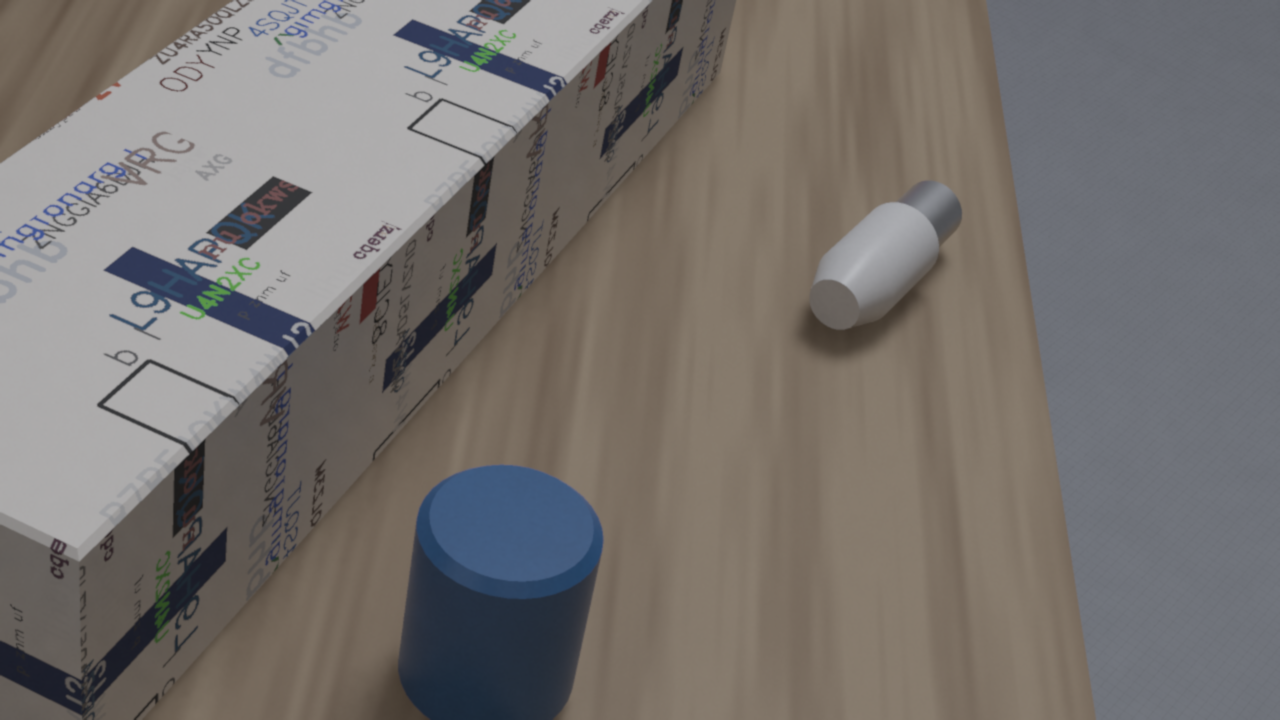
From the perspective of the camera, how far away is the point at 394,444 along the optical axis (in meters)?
0.278

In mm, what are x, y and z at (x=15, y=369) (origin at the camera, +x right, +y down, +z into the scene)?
(-70, 1, 222)

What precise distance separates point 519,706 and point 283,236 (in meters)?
0.065

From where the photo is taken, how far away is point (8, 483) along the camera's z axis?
0.682ft

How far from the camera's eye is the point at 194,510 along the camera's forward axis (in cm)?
22.4

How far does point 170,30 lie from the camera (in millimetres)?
351

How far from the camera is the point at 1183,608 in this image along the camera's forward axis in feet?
5.516

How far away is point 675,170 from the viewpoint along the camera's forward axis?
34.4 cm

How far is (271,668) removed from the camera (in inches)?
9.59

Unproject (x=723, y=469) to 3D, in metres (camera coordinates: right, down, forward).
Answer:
(0.012, 0.016, 0.286)

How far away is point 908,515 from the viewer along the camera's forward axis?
28.5 centimetres

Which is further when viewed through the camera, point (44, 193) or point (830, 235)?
point (830, 235)

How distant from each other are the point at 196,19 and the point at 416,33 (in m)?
0.081

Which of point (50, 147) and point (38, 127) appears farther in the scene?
point (38, 127)

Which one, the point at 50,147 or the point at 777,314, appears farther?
the point at 777,314

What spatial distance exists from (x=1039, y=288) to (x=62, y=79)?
1.753 meters
